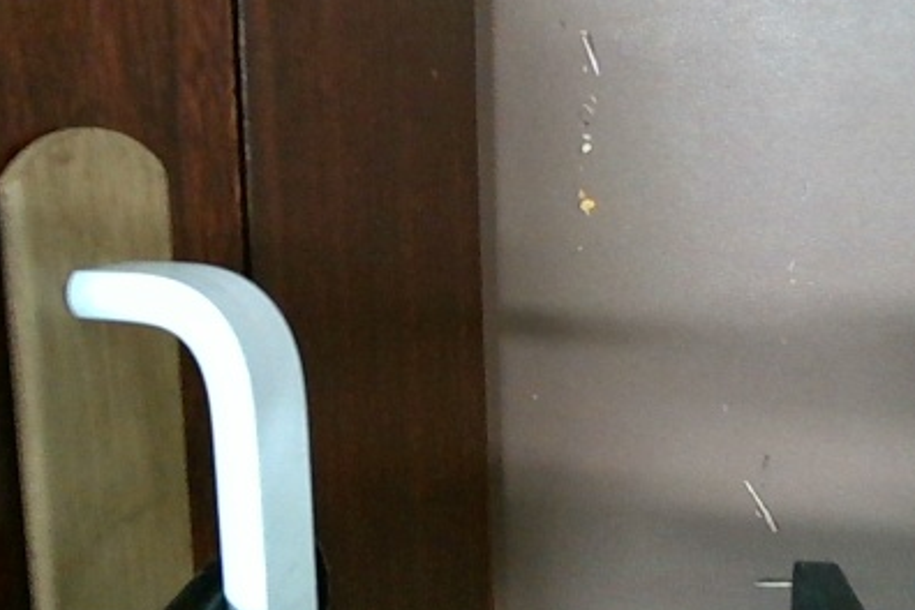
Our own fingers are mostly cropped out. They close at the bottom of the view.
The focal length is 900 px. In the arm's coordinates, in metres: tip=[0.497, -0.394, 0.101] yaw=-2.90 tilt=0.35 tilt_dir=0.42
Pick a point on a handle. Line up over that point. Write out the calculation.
Handle: pixel (255, 465)
Spot straight below the gripper: (677, 397)
Offset right in the image ~ -0.024 m
Offset up in the image ~ 0.036 m (as if seen from straight overhead; perspective puts the point's pixel below the landing spot)
Image right, in the arm's axes = (cos(yaw), sin(yaw)) = (cos(-2.90), sin(-2.90)) = (-0.971, -0.239)
Image up, in the arm's axes = (-sin(yaw), cos(yaw)) = (0.239, -0.971)
Move = offset right * image right + offset up * image up = -0.024 * (-0.971, -0.239) + 0.036 * (0.239, -0.971) = (0.032, -0.029) m
New position = tip + move = (0.497, -0.394) + (0.032, -0.029) = (0.529, -0.423) m
Length of the move = sqrt(0.032**2 + (-0.029)**2) = 0.043 m
Lined up already (within 0.02 m)? 0.043 >= 0.02, so no
